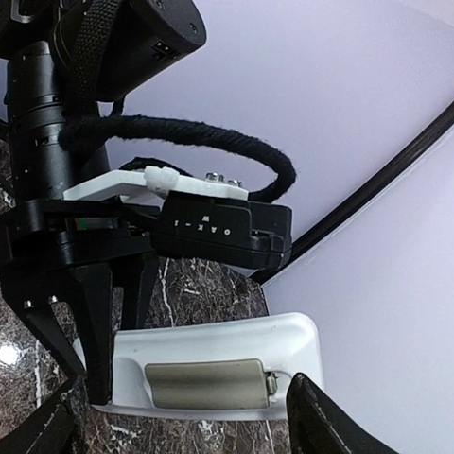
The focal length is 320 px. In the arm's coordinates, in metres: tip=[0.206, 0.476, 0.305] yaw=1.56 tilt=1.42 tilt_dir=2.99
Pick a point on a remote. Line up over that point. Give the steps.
Remote: at (214, 364)
Where the gripper would land: left of the image
Offset right in the image ≈ 0.023 m
Offset up in the image ≈ 0.022 m
Image right, in the arm's axes = (cos(yaw), sin(yaw)) = (cos(1.56), sin(1.56)) = (0.011, 1.000)
Image up, in the arm's axes = (-sin(yaw), cos(yaw)) = (-1.000, 0.011)
Move = offset right × image right + offset up × image up = 0.023 × (0.011, 1.000) + 0.022 × (-1.000, 0.011) = (-0.022, 0.023) m
Goal = tip + move = (0.206, 0.476) + (-0.022, 0.023) = (0.184, 0.499) m
Length of the move = √((-0.022)² + 0.023²) = 0.032 m
Already lined up (within 0.02 m)? 0.032 ≥ 0.02, so no
